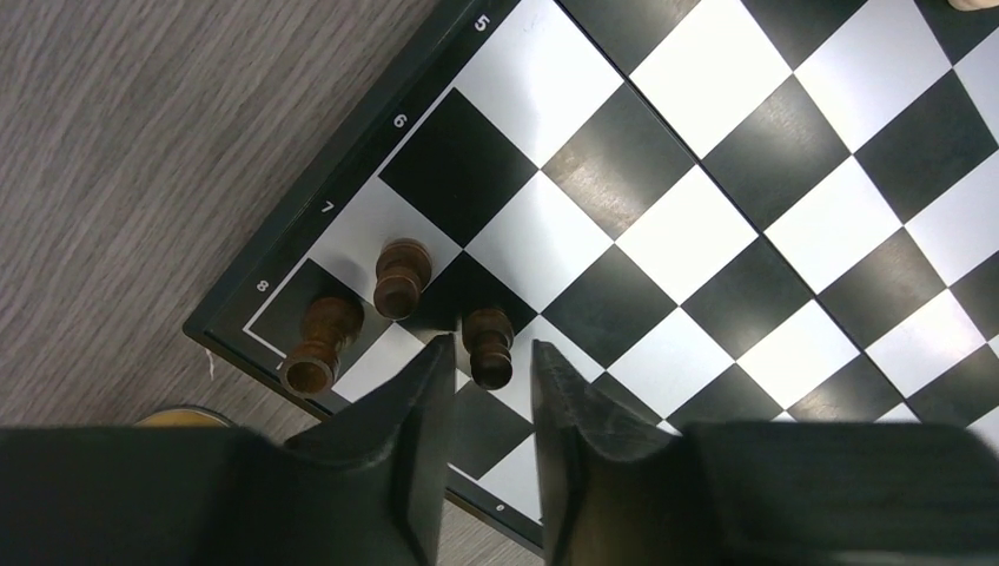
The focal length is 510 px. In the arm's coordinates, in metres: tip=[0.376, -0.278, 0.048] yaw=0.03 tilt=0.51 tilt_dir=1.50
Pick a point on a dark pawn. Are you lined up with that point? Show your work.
Dark pawn: at (487, 330)
Where the gripper would land: (488, 346)
Error right in the image: about 0.000 m
Error up in the image: about 0.005 m
Image right, in the arm's axes = (cos(yaw), sin(yaw)) = (cos(0.03), sin(0.03)) = (1.000, 0.030)
Image up, in the arm's axes = (-sin(yaw), cos(yaw)) = (-0.030, 1.000)
Move = error right * image right + error up * image up = 0.000 * (1.000, 0.030) + 0.005 * (-0.030, 1.000) = (0.000, 0.005) m
Target = tip + move = (0.376, -0.278) + (0.000, 0.005) = (0.376, -0.273) m
Length of the move = sqrt(0.000^2 + 0.005^2) = 0.005 m
Lined up (within 0.02 m)? 0.005 < 0.02, so yes
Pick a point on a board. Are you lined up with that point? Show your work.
Board: at (685, 176)
Where the gripper would land: (488, 346)
Error right in the image: about 0.057 m
Error up in the image: about 0.047 m
Image right, in the arm's axes = (cos(yaw), sin(yaw)) = (cos(0.03), sin(0.03)) = (1.000, 0.030)
Image up, in the arm's axes = (-sin(yaw), cos(yaw)) = (-0.030, 1.000)
Move = error right * image right + error up * image up = 0.057 * (1.000, 0.030) + 0.047 * (-0.030, 1.000) = (0.056, 0.049) m
Target = tip + move = (0.376, -0.278) + (0.056, 0.049) = (0.432, -0.229) m
Length of the move = sqrt(0.056^2 + 0.049^2) = 0.074 m
Lined up (within 0.02 m)? 0.074 >= 0.02, so no
